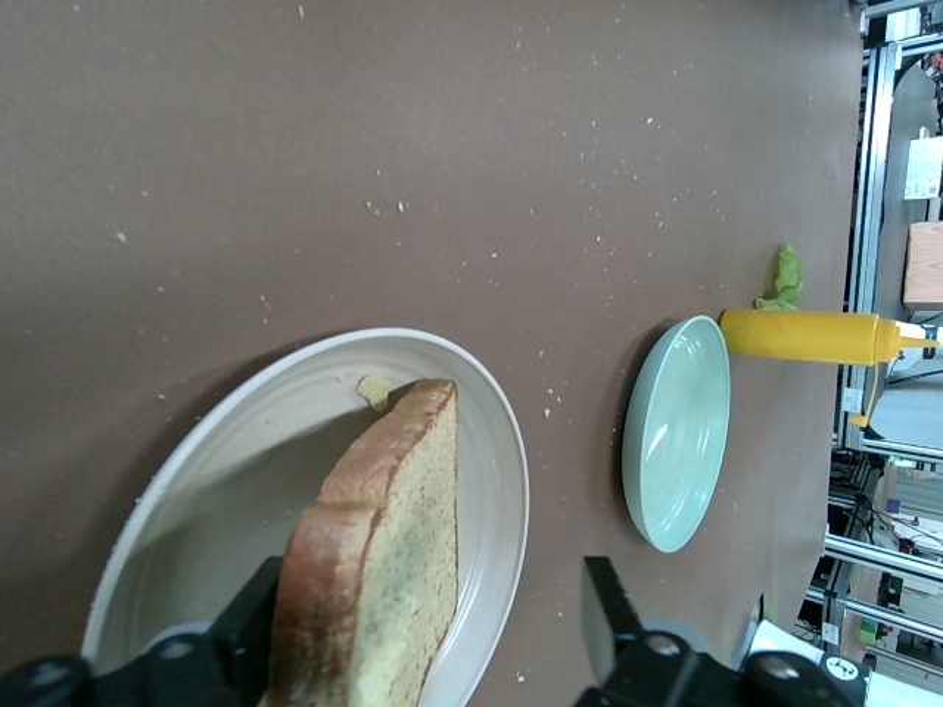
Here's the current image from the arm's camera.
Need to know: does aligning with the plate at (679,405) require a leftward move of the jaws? No
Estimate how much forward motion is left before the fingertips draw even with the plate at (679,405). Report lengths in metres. 0.343 m
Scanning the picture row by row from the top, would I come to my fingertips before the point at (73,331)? No
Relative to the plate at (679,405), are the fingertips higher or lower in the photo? Lower
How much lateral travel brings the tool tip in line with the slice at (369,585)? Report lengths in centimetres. 1.6 cm to the left
